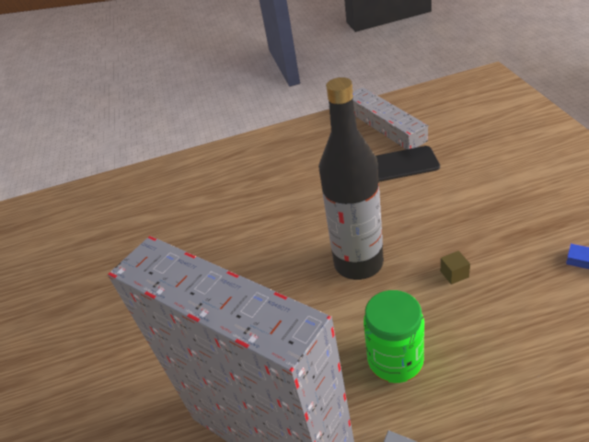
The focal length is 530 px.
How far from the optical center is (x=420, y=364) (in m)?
0.65

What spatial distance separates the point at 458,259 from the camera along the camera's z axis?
0.75 m

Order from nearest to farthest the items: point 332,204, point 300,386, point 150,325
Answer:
1. point 300,386
2. point 150,325
3. point 332,204

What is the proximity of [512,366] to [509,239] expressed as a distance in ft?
0.71

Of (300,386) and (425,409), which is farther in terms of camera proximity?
(425,409)

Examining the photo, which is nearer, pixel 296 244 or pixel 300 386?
pixel 300 386

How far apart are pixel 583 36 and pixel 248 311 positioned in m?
2.62

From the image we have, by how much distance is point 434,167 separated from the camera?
3.061ft

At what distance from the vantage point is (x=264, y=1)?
8.240ft

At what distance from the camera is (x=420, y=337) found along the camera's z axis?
0.61 m

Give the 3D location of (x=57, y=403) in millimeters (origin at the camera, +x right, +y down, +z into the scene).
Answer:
(-316, 244, 711)

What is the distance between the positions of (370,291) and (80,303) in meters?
0.45

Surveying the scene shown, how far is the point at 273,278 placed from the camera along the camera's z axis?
0.81m

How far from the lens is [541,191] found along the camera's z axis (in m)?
0.86

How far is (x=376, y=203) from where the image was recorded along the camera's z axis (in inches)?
27.82

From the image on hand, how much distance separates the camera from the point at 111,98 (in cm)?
274.9

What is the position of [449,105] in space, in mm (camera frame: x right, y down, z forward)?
(315, -234, 1080)

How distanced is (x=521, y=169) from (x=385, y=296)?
1.419 feet

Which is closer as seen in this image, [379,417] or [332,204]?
[379,417]

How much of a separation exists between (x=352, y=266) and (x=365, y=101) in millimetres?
434

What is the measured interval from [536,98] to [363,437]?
770 millimetres

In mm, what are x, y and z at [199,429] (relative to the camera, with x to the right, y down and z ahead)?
(-117, 255, 652)

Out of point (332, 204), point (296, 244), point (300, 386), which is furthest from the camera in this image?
point (296, 244)
